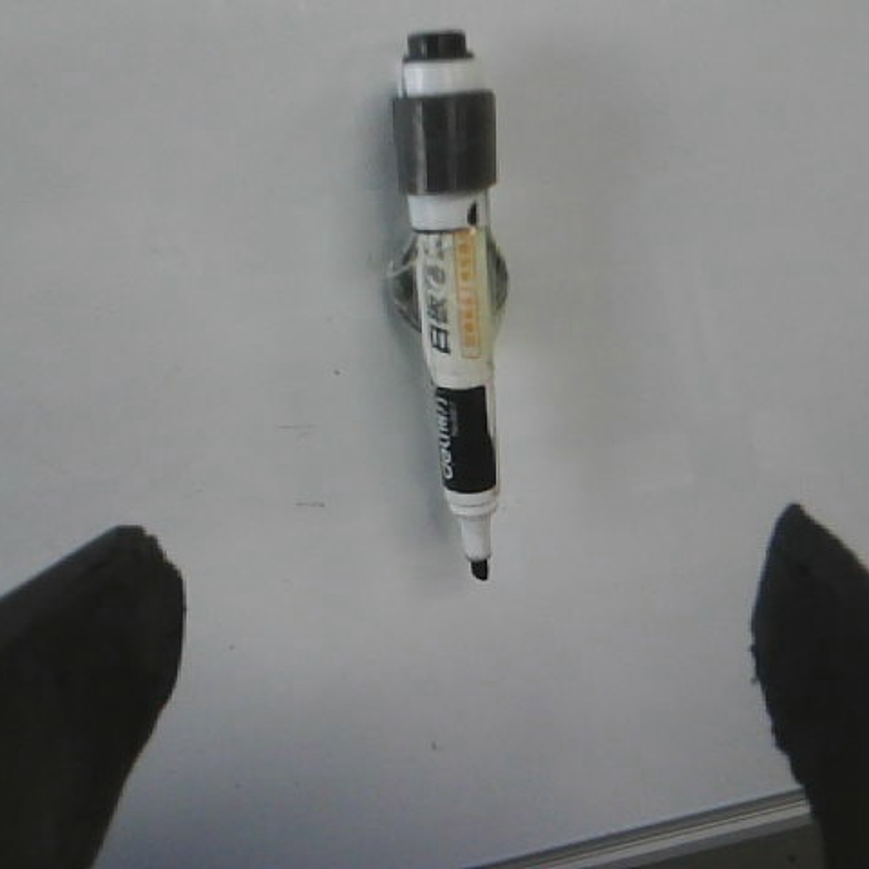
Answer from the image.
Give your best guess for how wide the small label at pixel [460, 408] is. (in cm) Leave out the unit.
1.3
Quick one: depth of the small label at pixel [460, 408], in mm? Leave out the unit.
210
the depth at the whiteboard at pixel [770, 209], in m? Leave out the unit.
0.234
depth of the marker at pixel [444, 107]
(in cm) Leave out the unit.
18.4
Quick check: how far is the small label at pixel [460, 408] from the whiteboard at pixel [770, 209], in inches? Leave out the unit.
3.9
